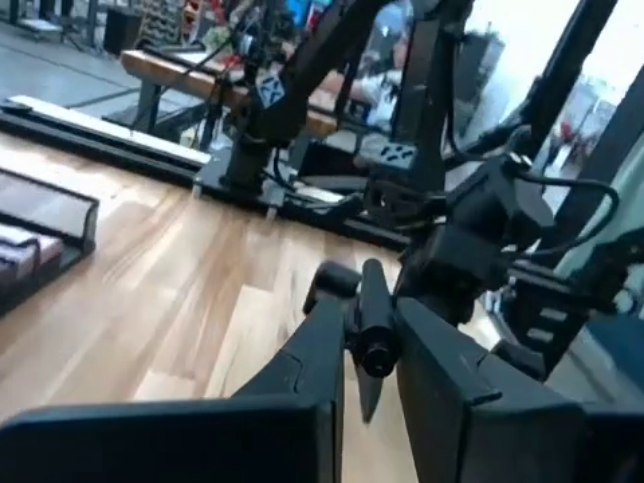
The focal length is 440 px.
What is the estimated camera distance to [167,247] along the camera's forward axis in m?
0.47

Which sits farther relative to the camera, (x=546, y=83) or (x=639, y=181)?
(x=639, y=181)

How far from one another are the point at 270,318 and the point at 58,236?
21.2 centimetres

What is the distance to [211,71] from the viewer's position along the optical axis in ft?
5.61

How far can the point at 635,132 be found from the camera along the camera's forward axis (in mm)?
2568

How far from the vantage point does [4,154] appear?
544mm

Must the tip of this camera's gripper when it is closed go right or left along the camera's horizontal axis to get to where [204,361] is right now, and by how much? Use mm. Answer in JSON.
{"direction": "left", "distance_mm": 106}

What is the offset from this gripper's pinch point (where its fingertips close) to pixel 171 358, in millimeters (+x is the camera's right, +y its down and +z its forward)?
(-129, 69, 224)

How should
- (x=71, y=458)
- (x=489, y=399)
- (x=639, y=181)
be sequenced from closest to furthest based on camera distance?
1. (x=71, y=458)
2. (x=489, y=399)
3. (x=639, y=181)

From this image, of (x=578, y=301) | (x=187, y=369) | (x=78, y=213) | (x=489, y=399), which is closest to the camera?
(x=489, y=399)

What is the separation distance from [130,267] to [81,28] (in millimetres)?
5834

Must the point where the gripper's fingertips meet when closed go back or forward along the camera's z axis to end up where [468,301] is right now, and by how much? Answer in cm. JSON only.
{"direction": "forward", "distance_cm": 24.6}

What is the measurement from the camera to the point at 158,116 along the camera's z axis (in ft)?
5.64

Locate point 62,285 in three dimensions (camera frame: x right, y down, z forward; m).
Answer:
(-0.216, 0.036, 0.368)

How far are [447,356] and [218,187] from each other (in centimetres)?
57.3

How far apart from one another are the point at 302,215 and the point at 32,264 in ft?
1.20

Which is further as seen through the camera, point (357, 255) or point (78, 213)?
point (357, 255)

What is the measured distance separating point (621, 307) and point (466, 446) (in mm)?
807

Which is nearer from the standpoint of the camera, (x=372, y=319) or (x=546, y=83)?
(x=372, y=319)

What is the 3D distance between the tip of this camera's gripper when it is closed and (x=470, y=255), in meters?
0.27

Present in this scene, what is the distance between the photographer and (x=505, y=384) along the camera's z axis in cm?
6.3

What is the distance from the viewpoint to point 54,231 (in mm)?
414

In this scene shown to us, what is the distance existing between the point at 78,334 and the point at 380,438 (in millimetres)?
237

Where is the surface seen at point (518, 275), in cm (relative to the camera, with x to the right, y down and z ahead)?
(31.4, 5.5, 67.8)

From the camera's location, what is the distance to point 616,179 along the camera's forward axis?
8.502 feet

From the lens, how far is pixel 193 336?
1.185ft

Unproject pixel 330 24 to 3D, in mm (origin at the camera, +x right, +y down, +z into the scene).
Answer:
(11, -254, 510)
